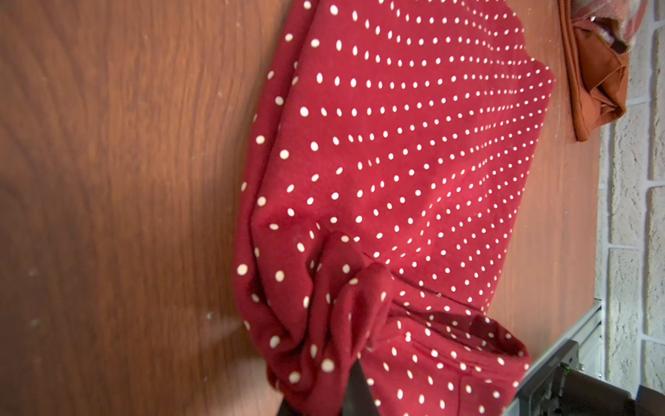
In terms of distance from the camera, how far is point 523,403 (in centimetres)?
26.9

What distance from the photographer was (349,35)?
116 mm

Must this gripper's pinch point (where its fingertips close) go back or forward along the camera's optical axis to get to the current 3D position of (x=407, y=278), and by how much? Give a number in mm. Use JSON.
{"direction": "forward", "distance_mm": 45}

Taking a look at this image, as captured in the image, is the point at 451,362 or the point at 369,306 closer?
the point at 369,306

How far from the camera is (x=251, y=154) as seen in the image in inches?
3.93

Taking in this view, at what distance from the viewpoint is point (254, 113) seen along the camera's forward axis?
4.05 inches

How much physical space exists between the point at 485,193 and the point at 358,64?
0.143 meters

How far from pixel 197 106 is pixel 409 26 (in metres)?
0.127

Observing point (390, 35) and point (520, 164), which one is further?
point (520, 164)

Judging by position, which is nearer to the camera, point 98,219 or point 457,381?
point 98,219

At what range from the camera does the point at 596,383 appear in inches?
11.42

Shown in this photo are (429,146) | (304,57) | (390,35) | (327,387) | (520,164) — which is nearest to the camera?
(327,387)

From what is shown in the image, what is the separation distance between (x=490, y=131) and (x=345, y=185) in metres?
0.155

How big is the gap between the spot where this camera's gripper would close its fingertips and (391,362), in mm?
40

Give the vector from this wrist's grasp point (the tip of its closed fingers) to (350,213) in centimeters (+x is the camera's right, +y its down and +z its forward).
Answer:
(1.1, -5.0, 2.3)

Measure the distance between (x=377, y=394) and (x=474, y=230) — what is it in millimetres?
132

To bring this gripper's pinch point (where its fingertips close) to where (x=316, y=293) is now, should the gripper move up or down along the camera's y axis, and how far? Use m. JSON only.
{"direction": "up", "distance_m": 0.022}

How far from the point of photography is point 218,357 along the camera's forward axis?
0.321 feet

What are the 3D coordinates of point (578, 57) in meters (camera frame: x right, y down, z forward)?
(0.353, -0.205, 0.327)

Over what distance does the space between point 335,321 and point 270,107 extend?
8.6 centimetres

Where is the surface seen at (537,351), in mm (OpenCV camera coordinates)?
(263, 163, 291)

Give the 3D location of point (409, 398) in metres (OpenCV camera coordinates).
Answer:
(0.040, 0.085, 0.114)

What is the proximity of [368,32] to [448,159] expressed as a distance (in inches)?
3.59

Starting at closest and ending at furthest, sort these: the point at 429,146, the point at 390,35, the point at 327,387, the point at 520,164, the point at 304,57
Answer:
the point at 327,387 → the point at 304,57 → the point at 390,35 → the point at 429,146 → the point at 520,164

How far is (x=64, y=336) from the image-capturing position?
0.074 metres

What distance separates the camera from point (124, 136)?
0.080 metres

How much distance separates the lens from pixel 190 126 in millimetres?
91
